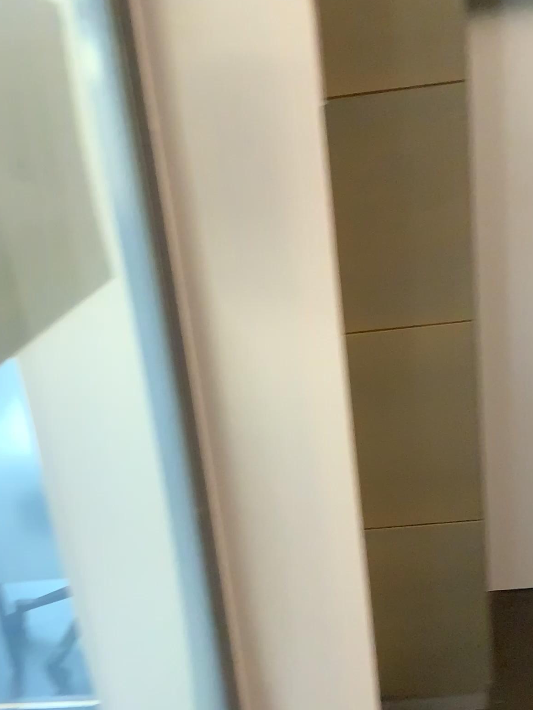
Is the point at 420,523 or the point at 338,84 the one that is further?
the point at 420,523

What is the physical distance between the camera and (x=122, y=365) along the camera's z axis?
0.88 metres

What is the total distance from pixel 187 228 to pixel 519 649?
168cm

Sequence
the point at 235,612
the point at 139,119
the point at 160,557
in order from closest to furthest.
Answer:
the point at 160,557 < the point at 139,119 < the point at 235,612

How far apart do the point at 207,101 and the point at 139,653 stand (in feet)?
2.57

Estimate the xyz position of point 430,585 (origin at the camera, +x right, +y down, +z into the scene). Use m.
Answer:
(0.41, 0.58, 1.85)

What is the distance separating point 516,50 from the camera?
6.29 feet

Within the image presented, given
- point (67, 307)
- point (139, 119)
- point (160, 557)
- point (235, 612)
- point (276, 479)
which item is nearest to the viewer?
point (67, 307)

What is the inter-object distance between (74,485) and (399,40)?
1.13m

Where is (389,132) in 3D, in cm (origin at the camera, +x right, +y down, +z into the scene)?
(26, -47, 154)

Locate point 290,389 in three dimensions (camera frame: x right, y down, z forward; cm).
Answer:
(4, 6, 126)

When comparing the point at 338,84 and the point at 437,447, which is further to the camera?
the point at 437,447

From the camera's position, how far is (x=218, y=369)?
4.09ft

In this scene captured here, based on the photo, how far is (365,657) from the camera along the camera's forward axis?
1.43 meters

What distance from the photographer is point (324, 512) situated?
1339mm

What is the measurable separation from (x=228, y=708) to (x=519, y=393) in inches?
49.9

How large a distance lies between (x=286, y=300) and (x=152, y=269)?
8.8 inches

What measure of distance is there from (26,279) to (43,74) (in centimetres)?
33

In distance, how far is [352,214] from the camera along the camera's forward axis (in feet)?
5.02

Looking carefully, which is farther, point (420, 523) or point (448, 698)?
point (448, 698)

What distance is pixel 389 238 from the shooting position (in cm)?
159

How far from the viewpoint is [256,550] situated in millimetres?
1361

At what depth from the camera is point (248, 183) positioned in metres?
1.15
